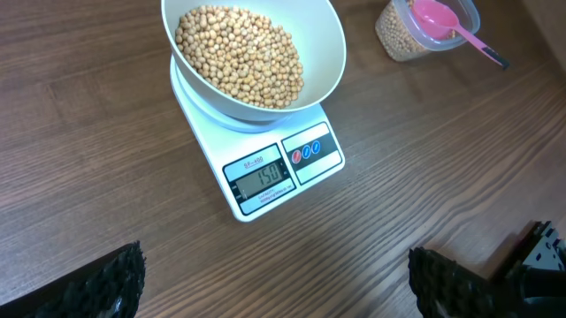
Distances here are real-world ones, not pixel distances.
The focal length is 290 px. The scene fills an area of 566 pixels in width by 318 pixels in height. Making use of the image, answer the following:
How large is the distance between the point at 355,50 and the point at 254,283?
0.350 m

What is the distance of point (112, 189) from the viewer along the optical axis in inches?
10.28

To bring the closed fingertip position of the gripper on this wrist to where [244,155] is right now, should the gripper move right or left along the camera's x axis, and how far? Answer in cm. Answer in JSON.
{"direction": "left", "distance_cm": 3.9}

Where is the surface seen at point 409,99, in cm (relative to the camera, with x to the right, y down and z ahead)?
(19.6, -9.5, 44.6)

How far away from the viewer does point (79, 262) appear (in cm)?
23.8

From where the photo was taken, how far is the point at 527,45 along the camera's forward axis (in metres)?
0.643

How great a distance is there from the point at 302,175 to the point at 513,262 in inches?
14.57

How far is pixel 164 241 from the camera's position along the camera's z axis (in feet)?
0.873

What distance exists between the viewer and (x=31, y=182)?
24.0 cm

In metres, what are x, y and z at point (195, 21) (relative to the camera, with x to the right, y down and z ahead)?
(-0.083, -0.132, 0.271)

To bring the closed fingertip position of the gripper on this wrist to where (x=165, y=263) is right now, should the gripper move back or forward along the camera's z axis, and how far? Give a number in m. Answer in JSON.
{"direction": "forward", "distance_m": 0.167}

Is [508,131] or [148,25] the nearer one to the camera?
[148,25]

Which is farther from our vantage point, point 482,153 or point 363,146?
point 482,153

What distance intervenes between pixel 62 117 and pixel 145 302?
184 millimetres

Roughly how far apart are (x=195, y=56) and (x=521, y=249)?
54.6cm

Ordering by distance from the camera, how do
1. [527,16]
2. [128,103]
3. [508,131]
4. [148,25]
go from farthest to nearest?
[527,16]
[508,131]
[148,25]
[128,103]

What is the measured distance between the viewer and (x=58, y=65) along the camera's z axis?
27.1 cm

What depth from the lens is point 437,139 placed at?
1.465 feet

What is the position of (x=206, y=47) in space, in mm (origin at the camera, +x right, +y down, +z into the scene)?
(-73, -106, 269)

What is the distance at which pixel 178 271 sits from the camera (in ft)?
0.867

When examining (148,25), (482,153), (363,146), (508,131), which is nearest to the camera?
(148,25)

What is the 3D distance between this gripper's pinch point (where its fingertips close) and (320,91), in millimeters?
198

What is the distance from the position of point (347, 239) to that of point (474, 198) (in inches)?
9.84

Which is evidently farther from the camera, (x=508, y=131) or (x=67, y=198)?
(x=508, y=131)

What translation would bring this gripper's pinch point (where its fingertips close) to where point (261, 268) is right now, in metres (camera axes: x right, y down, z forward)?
(-0.022, 0.078, 0.199)

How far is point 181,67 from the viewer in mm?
218

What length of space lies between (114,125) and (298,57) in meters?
0.204
